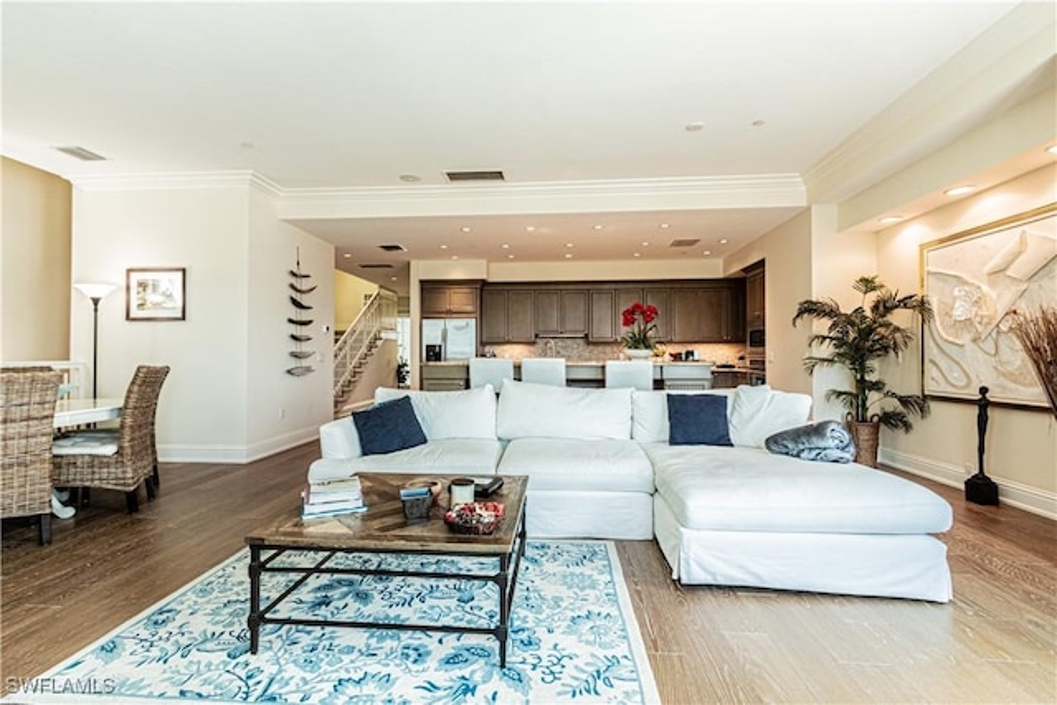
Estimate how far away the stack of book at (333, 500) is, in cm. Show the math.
Edges: (302, 505), (364, 497)
Real size ~ 26.5 cm
Apparent size = sqrt((364 - 302)**2 + (505 - 497)**2) = 63 px
Focal length ~ 510 px
Distance = focal length * real size / apparent size = 510 * 26.5 / 63 = 214.5 cm
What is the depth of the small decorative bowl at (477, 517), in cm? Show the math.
Edges: (443, 517), (503, 517)
Real size ~ 22.7 cm
Apparent size = 503 - 443 = 60 px
Distance = focal length * real size / apparent size = 510 * 22.7 / 60 = 192.9 cm
